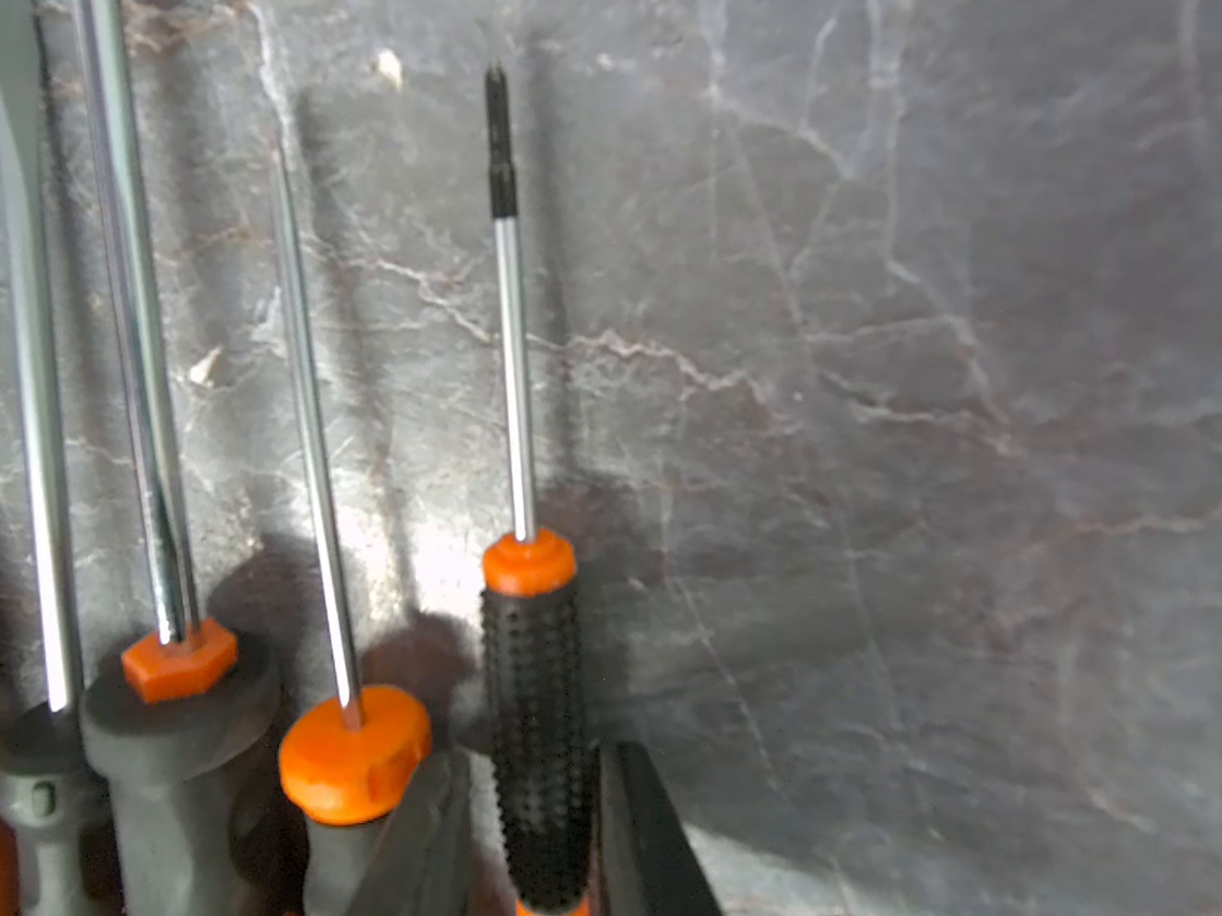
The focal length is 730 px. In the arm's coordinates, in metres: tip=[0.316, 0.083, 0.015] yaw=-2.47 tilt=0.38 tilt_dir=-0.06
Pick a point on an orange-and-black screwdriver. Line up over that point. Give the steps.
Orange-and-black screwdriver: pixel (528, 666)
Where the gripper would land: (565, 818)
Offset right in the image ≈ -0.004 m
Offset up in the image ≈ 0.022 m
Image right, in the arm's axes = (cos(yaw), sin(yaw)) = (cos(-2.47), sin(-2.47)) = (-0.783, -0.622)
Image up, in the arm's axes = (-sin(yaw), cos(yaw)) = (0.622, -0.783)
Move = offset right × image right + offset up × image up = -0.004 × (-0.783, -0.622) + 0.022 × (0.622, -0.783) = (0.017, -0.015) m
Target = tip + move = (0.316, 0.083) + (0.017, -0.015) = (0.333, 0.068) m
Distance to move = √(0.017² + (-0.015)²) = 0.023 m
Lined up to begin with (within 0.02 m)? 0.023 ≥ 0.02, so no
